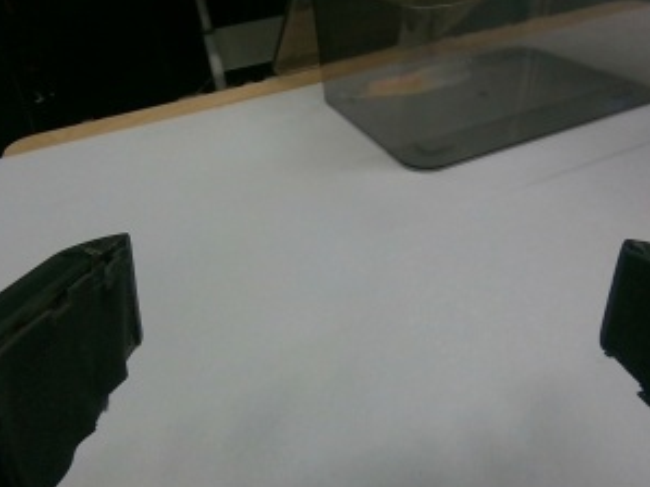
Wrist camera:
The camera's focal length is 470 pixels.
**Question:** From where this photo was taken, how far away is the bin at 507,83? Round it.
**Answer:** approximately 28 centimeters

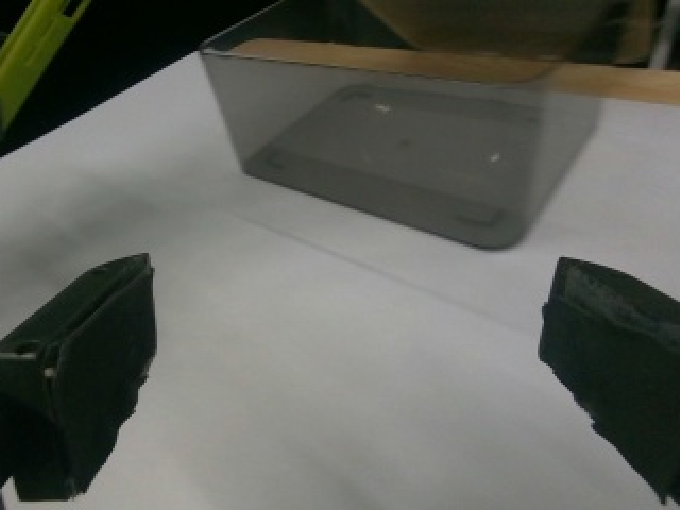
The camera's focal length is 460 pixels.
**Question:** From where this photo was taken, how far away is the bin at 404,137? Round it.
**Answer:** approximately 25 centimeters

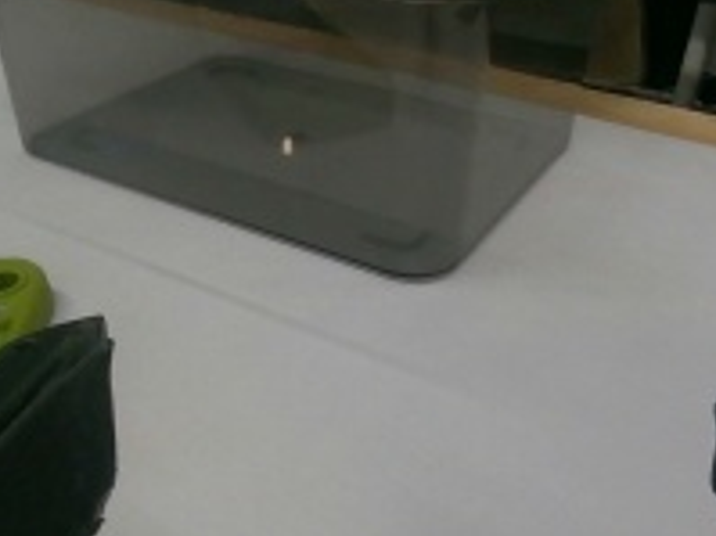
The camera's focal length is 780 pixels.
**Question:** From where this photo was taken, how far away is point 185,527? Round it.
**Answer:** approximately 19 centimeters

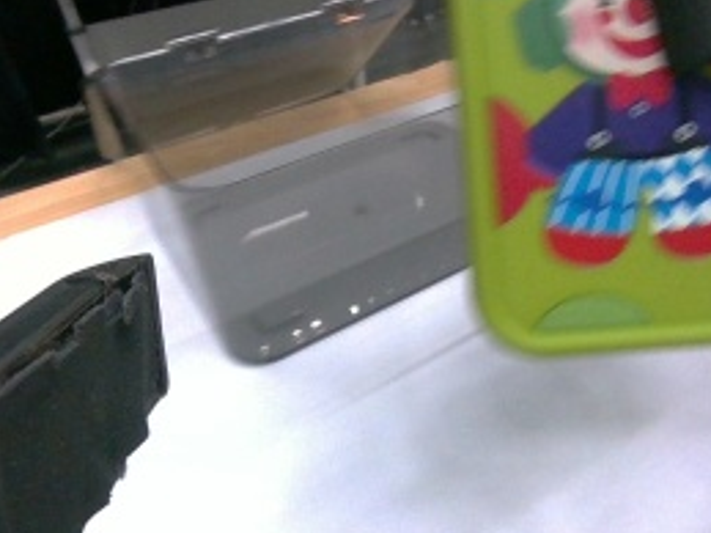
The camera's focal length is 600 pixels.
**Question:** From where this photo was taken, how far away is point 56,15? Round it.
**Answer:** approximately 150 centimeters

